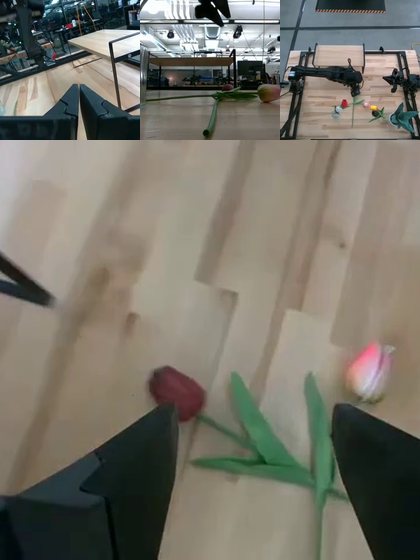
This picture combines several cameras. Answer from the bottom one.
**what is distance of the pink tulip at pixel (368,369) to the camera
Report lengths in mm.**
~297 millimeters

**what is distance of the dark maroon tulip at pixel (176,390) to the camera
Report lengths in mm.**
~292 millimeters

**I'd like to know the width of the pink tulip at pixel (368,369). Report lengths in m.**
~0.030 meters

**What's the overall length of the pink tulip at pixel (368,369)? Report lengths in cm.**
~4.9 centimeters

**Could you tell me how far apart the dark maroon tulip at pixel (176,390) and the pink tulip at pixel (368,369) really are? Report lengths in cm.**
~15.1 centimeters

